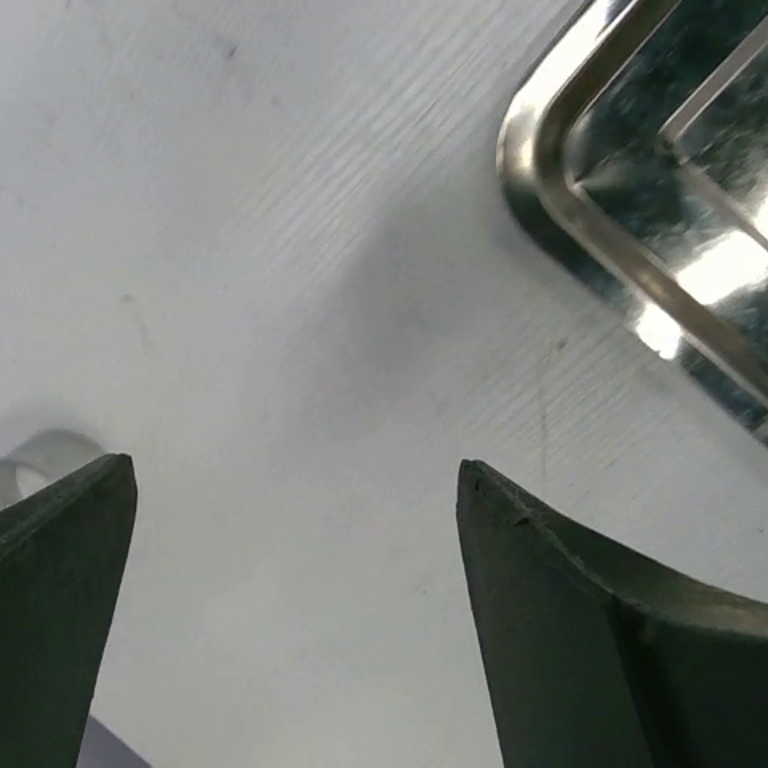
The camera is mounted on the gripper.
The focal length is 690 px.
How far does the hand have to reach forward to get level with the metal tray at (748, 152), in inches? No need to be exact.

4 inches

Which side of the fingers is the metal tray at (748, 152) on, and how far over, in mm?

129 millimetres to the right

